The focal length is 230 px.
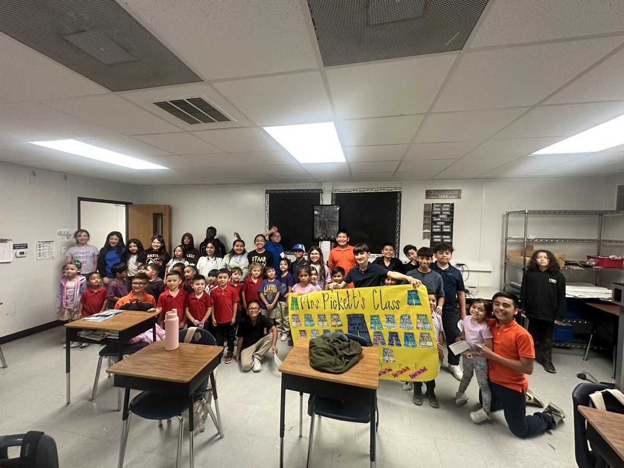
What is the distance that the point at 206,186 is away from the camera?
532 centimetres

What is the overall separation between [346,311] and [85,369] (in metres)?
3.18

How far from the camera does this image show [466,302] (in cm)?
371

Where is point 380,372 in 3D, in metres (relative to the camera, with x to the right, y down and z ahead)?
(0.69, 1.39, 2.35)

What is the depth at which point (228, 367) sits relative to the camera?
9.34 feet

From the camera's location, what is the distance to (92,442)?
1838mm

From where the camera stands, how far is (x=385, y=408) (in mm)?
2230

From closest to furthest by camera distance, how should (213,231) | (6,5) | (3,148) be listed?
(6,5) < (3,148) < (213,231)

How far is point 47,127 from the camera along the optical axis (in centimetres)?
214

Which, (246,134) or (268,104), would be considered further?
(246,134)

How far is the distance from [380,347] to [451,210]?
3202 mm

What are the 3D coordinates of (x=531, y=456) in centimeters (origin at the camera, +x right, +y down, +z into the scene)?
(165, 167, 175)

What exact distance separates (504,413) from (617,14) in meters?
2.65

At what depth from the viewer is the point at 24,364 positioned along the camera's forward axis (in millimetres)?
2891

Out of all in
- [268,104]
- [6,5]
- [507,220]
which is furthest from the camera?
[507,220]

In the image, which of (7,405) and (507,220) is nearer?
(7,405)

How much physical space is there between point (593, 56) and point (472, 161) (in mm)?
2092

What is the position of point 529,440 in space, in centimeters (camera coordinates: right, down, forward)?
(176, 167, 189)

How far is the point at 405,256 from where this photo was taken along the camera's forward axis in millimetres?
4402

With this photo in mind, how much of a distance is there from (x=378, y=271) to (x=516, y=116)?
1.82m

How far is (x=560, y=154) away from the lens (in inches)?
107

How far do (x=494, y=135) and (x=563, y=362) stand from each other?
126 inches

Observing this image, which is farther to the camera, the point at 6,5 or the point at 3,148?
the point at 3,148
